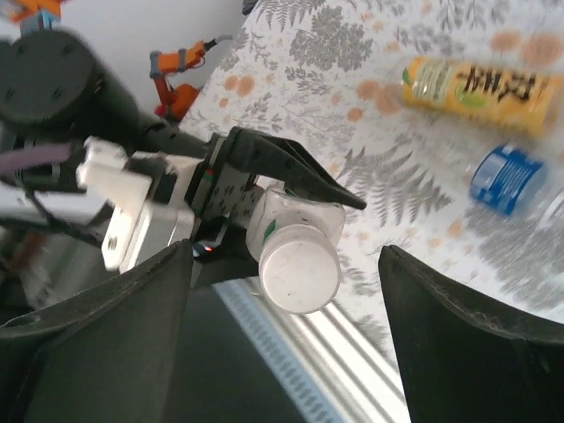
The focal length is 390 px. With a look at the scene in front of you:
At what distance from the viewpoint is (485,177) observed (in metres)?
0.378

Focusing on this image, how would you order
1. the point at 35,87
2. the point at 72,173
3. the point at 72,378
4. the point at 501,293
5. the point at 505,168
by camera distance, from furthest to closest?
the point at 501,293
the point at 505,168
the point at 72,173
the point at 35,87
the point at 72,378

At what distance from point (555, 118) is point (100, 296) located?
469 millimetres

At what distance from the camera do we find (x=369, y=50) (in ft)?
1.824

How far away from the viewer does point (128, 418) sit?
0.093m

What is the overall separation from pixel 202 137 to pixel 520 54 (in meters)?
0.519

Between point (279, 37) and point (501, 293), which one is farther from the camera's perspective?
point (279, 37)

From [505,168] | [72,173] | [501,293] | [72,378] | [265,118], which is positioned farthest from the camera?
[265,118]

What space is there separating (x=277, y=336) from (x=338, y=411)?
12.5 cm

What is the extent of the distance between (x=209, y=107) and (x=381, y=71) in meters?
0.343

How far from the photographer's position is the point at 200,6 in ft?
2.410

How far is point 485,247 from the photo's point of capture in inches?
16.53

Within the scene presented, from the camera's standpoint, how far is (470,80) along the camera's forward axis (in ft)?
1.317

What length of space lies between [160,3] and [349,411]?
2.333 ft

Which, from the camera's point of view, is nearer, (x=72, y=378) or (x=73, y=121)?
(x=72, y=378)

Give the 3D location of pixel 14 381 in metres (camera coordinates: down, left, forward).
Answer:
(0.024, 0.038, 0.056)

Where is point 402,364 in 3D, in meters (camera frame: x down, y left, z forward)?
(0.046, -0.036, 0.118)

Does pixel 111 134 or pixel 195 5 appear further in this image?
pixel 195 5

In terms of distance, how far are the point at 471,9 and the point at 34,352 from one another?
0.573m

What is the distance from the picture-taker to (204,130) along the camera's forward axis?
735 millimetres

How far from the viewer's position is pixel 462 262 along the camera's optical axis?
431 millimetres

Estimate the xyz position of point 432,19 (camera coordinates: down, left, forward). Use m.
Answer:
(-0.255, -0.200, 0.507)

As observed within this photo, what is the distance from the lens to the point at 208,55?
2.641ft
